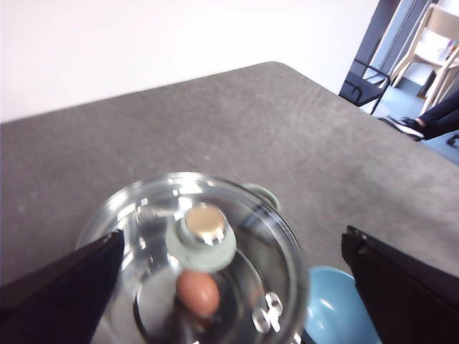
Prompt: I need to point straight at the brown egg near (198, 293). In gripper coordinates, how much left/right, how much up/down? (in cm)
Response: 4.4 centimeters left, then 20.1 centimeters down

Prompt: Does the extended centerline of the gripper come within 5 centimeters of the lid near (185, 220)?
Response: no

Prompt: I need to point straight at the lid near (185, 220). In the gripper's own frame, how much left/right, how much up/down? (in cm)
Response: 4.8 centimeters left, then 8.2 centimeters down

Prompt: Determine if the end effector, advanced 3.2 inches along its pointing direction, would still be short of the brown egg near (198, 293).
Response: yes

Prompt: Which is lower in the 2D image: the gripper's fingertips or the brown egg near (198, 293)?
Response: the brown egg near (198, 293)

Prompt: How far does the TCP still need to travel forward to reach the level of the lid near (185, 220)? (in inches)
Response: ~6.4 inches

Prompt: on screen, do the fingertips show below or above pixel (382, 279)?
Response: above

